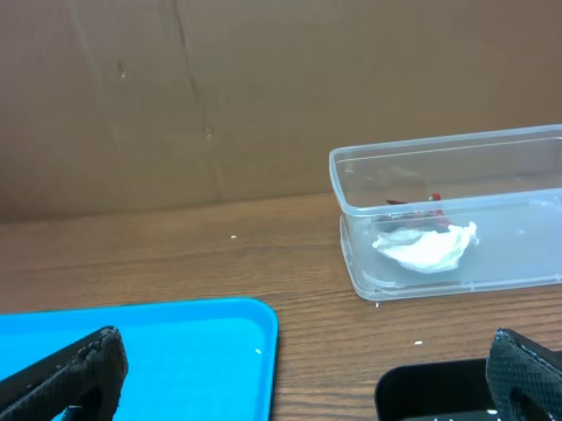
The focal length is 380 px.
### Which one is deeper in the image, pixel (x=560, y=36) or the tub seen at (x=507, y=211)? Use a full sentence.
Of the two, the tub seen at (x=507, y=211) and pixel (x=560, y=36), the farther is pixel (x=560, y=36).

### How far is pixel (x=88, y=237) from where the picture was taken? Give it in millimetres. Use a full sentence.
From the lens, pixel (x=88, y=237) is about 610 millimetres away.

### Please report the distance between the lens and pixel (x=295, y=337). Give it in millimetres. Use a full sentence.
From where the picture was taken, pixel (x=295, y=337) is about 352 millimetres away.

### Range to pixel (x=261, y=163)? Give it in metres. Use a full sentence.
Pixel (x=261, y=163) appears at a camera distance of 0.619 metres.

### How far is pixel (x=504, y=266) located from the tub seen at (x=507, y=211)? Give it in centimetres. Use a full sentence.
The segment joining pixel (x=504, y=266) and the tub seen at (x=507, y=211) has a length of 6.6 centimetres.

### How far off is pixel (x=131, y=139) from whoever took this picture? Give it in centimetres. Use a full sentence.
Looking through the camera, pixel (x=131, y=139) is about 61.5 centimetres away.

